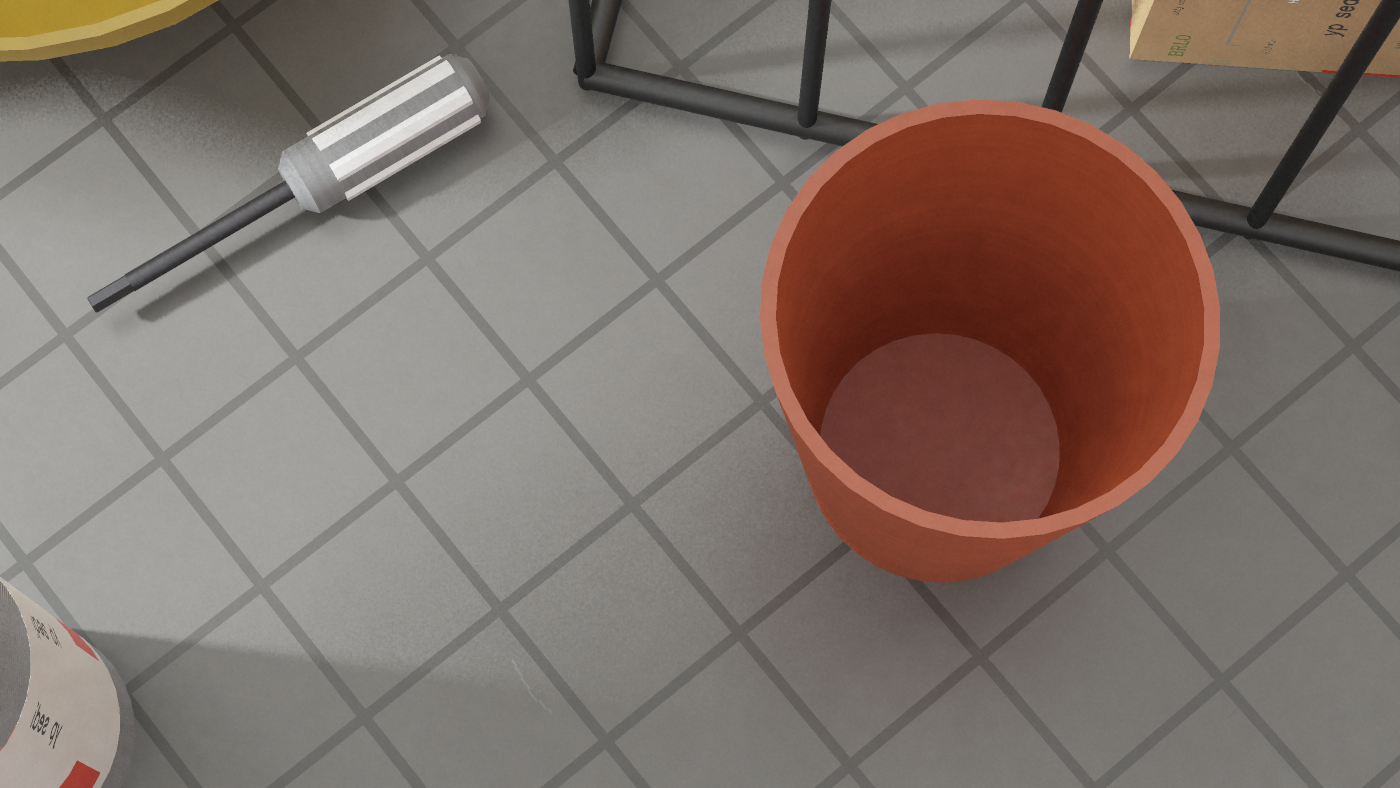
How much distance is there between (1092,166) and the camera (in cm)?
47.4

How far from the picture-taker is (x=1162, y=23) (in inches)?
22.18

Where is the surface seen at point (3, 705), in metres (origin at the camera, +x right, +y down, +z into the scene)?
(-0.126, 0.056, 0.442)

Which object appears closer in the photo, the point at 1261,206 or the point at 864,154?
the point at 864,154

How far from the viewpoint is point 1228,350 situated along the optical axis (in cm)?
56.4

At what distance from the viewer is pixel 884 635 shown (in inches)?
21.50

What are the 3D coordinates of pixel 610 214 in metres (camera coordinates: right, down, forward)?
(-0.021, -0.042, 0.573)

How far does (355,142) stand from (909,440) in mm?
144

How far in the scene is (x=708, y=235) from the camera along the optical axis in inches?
22.52

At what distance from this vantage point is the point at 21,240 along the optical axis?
1.875 ft

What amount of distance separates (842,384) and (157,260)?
0.16 metres

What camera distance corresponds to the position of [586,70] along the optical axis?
1.872 ft

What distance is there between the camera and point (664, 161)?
577 mm

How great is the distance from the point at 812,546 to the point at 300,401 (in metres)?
0.12

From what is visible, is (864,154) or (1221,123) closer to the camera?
(864,154)

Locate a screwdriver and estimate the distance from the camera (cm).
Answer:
[344,157], 55.9 cm

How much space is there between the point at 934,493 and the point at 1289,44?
0.442ft
